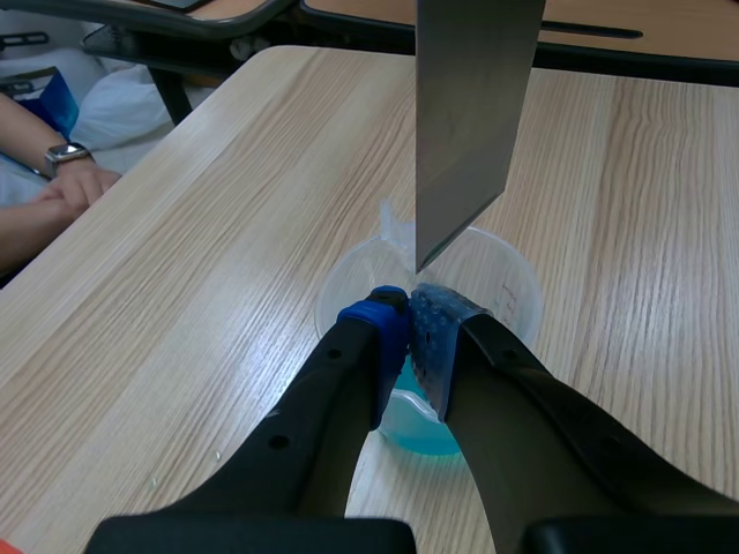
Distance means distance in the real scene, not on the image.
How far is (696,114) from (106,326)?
505 mm

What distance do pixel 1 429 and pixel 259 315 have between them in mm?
165

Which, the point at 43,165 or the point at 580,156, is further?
the point at 43,165

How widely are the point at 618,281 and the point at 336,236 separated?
0.20m

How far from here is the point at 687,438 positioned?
230mm

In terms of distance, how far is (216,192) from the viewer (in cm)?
39.0

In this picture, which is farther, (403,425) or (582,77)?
(582,77)

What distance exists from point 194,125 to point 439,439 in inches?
16.29

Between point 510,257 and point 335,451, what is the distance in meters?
0.15

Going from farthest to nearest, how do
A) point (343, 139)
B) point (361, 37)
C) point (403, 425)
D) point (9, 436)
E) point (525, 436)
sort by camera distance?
point (361, 37)
point (343, 139)
point (9, 436)
point (403, 425)
point (525, 436)

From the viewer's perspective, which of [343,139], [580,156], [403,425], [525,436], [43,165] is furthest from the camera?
[43,165]

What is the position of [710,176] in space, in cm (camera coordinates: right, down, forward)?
(25.8, -8.4, 34.4)

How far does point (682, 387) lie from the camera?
247 mm

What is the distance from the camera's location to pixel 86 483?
24.6 centimetres

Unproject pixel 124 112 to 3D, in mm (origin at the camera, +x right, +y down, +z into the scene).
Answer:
(-914, -637, 1649)

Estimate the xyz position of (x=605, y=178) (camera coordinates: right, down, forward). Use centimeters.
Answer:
(18.2, -8.5, 35.3)

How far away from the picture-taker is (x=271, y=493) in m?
0.05

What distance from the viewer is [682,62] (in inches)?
17.55

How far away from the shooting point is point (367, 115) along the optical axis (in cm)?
43.7

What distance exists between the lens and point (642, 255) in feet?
1.00

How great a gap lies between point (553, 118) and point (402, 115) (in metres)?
0.14

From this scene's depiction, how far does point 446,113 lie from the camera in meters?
0.10

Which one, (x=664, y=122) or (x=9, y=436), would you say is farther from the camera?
(x=664, y=122)
